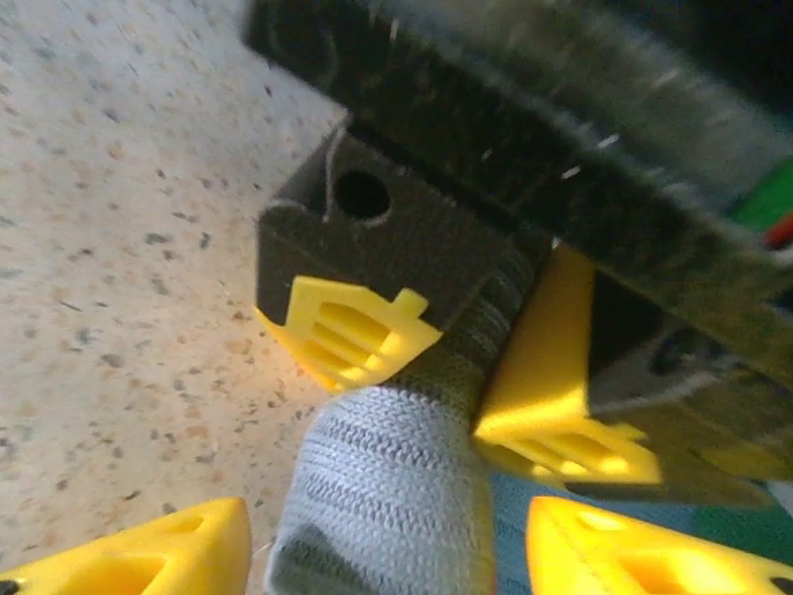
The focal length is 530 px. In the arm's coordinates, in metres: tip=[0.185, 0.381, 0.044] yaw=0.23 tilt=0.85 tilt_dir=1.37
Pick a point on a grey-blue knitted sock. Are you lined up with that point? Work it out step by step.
Grey-blue knitted sock: at (383, 560)
Going straight down, the gripper lands at: (388, 525)
Error right in the image: about -0.003 m
Error up in the image: about -0.004 m
Image right, in the arm's axes = (cos(yaw), sin(yaw)) = (cos(0.23), sin(0.23)) = (0.974, 0.228)
Image up, in the arm's axes = (-sin(yaw), cos(yaw)) = (-0.228, 0.974)
Move = error right * image right + error up * image up = -0.003 * (0.974, 0.228) + (-0.004) * (-0.228, 0.974) = (-0.002, -0.005) m
New position = tip + move = (0.185, 0.381) + (-0.002, -0.005) = (0.183, 0.376) m
Distance to move = sqrt((-0.002)^2 + (-0.005)^2) = 0.005 m
Lined up (within 0.02 m)? 0.005 < 0.02, so yes
